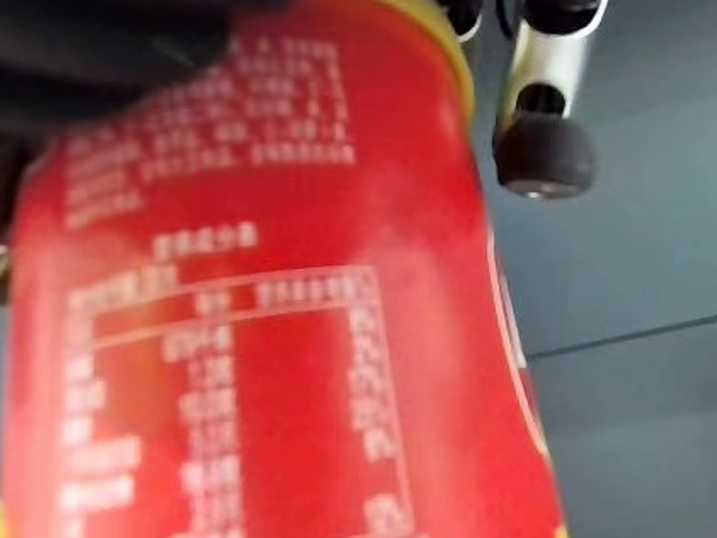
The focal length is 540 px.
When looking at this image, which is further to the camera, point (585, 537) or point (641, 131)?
point (641, 131)

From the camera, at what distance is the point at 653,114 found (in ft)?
0.942

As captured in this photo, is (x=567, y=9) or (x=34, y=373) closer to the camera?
(x=34, y=373)

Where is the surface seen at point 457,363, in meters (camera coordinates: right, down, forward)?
(0.012, 0.011, 0.064)

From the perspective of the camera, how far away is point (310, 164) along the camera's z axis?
2.48 inches

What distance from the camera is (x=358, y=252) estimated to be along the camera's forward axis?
0.203 feet

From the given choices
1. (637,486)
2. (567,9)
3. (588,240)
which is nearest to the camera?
(567,9)

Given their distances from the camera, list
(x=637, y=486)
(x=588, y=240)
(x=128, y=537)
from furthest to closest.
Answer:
1. (x=588, y=240)
2. (x=637, y=486)
3. (x=128, y=537)

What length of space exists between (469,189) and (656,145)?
10.28 inches

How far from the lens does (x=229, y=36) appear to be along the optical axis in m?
0.064

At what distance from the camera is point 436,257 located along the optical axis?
0.067 m

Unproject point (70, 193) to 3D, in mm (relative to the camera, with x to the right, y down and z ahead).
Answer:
(-34, -9, 66)

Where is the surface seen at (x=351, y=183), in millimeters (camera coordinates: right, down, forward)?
(-1, -10, 64)

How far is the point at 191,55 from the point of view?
6.1 centimetres

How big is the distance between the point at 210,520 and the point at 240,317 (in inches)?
0.76

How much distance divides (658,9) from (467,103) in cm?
28.4

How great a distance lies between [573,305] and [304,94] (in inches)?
9.93

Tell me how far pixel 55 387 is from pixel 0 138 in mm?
31

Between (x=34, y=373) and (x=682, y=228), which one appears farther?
(x=682, y=228)

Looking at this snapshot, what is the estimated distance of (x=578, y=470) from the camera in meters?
0.270

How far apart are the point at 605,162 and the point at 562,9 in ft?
0.722

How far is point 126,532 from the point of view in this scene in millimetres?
55

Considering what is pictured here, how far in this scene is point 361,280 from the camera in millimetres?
61
